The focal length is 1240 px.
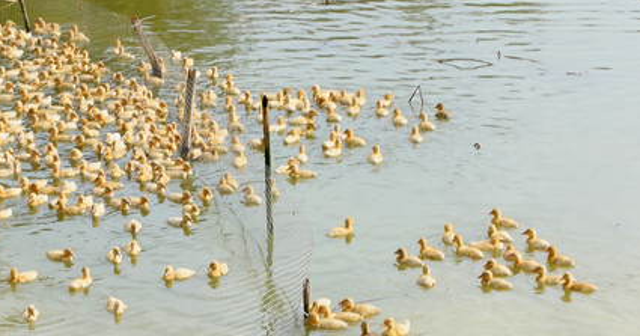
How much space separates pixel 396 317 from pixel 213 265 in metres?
2.56

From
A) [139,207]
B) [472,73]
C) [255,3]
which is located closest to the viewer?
[139,207]

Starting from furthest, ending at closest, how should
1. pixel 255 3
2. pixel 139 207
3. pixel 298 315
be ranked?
pixel 255 3, pixel 139 207, pixel 298 315

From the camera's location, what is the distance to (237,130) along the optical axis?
21241mm

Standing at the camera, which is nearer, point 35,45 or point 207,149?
point 207,149

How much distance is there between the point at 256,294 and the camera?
15.8 m

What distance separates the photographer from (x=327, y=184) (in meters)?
19.5

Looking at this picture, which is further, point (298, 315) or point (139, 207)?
point (139, 207)

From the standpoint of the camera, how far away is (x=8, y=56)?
25070 millimetres

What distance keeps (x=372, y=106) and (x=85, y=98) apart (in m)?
5.24

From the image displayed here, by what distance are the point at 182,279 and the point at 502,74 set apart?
10735 mm

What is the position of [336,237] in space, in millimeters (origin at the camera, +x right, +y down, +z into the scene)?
(233, 977, 17573)

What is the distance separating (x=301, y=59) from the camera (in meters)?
25.8

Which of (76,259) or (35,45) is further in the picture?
(35,45)

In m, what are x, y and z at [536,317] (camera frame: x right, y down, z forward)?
(2.65, 1.83, 15.38)

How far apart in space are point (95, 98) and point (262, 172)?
4.56 m

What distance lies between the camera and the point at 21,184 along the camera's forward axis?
61.7 feet

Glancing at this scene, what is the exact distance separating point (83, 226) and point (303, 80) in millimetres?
7618

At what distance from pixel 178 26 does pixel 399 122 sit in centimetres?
826

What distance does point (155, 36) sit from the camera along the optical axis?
2669 cm

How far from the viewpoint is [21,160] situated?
65.6 ft

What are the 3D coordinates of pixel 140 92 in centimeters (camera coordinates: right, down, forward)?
(-330, -139, 2281)

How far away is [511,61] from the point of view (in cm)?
2577
